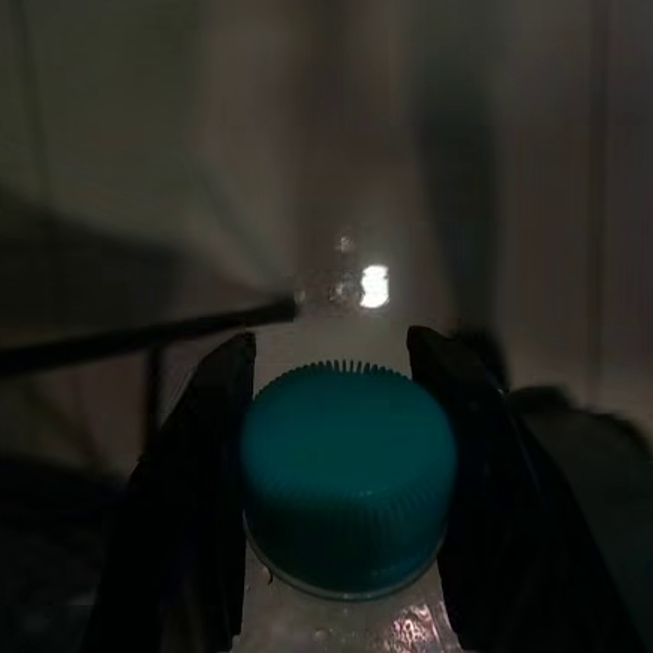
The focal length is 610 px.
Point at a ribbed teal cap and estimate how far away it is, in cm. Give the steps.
Pixel: (348, 451)
Edge pixels: (244, 480), (453, 480)
Span in pixels = 453 - 244 = 209 px
Physical span ~ 2.5 cm
Distance = focal length * physical span / span in pixels = 610 * 2.5 / 209 = 7.3 cm
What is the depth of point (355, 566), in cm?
7.2
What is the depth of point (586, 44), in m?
0.56
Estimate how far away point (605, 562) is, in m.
0.06
